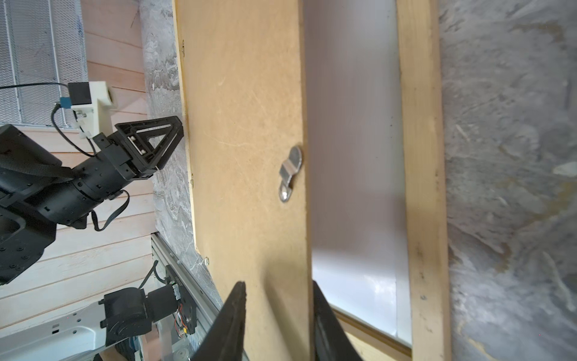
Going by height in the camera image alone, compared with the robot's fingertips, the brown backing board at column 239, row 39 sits higher.
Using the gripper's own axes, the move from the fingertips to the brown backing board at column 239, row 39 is 18 mm left, 101 mm up and 71 mm forward.
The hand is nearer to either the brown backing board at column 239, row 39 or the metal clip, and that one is the metal clip.
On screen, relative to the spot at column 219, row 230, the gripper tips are lower.
